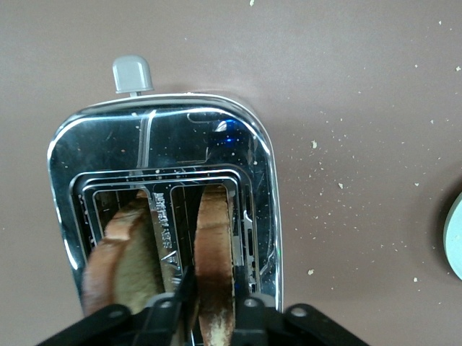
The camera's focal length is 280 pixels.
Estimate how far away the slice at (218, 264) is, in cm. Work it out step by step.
Actual size: about 1.9 cm
Endpoints: (195, 266), (232, 264)
Apparent size = sqrt((232 - 195)^2 + (266 - 264)^2) = 37 px
Depth = focal length * actual size / apparent size = 280 * 1.9 / 37 = 14.4 cm
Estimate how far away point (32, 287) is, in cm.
42.1
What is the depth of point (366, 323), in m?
0.422
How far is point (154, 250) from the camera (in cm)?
19.0
